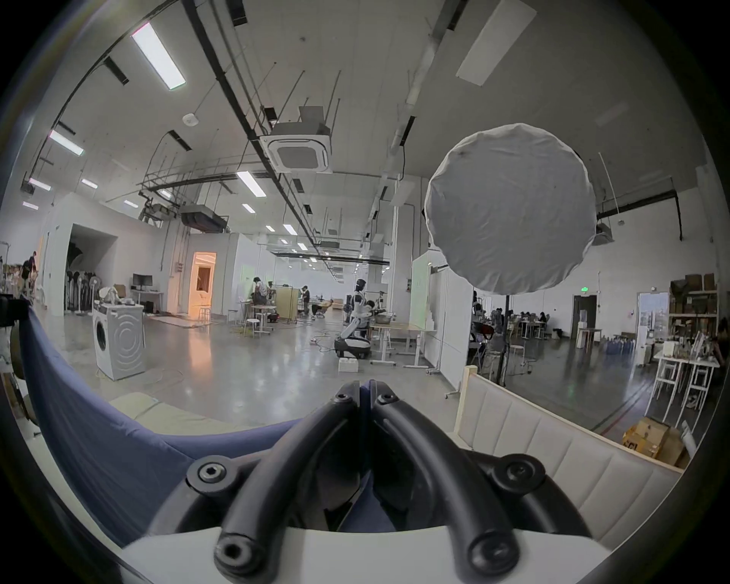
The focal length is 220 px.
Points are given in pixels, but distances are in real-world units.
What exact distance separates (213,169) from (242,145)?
1.662m

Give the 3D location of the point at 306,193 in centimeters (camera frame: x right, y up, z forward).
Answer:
(-221.6, 371.6, 743.3)

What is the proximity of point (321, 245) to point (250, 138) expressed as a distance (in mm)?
5161

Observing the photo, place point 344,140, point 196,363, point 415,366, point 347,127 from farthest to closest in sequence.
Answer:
1. point 344,140
2. point 347,127
3. point 415,366
4. point 196,363

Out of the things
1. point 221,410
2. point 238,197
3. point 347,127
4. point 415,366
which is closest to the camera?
point 221,410

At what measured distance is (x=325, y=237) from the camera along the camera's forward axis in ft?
26.854

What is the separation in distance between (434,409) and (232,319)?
645.4 cm

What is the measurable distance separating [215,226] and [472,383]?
7882mm

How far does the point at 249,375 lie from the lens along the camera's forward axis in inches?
104.63

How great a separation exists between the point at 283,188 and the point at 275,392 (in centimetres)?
449.1

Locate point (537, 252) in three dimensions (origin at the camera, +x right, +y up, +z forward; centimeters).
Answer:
(78.7, 18.2, 76.9)

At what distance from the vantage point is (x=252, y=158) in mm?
4976

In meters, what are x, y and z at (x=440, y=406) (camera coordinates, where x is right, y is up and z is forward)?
(0.875, -1.330, 2.194)

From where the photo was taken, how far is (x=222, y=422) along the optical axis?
821 millimetres

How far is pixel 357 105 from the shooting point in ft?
11.452

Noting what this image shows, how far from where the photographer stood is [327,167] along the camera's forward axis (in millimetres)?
3125

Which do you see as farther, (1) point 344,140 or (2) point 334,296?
(2) point 334,296

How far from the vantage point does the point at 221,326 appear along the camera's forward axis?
17.961 feet

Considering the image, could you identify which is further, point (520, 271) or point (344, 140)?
point (344, 140)

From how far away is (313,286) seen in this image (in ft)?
24.630

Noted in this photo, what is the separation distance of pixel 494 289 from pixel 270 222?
7885 millimetres

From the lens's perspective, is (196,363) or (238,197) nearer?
(196,363)

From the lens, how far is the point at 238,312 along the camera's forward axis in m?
6.232
